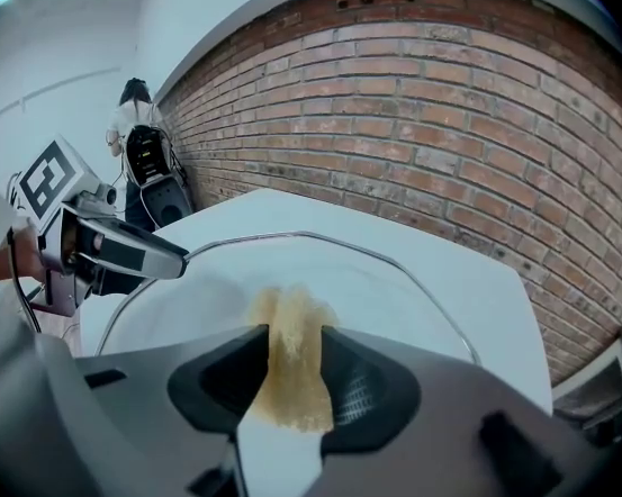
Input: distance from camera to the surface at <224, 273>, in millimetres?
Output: I'd estimate 249 millimetres.
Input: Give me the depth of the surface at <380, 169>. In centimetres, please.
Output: I'd say 47.0 centimetres.
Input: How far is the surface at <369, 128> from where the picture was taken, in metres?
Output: It's about 0.426 metres away.
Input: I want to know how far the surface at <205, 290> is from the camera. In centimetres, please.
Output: 21.9 centimetres or so.
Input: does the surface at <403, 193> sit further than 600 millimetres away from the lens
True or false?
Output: False
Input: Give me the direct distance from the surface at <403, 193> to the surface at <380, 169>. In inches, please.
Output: Approximately 3.9 inches.
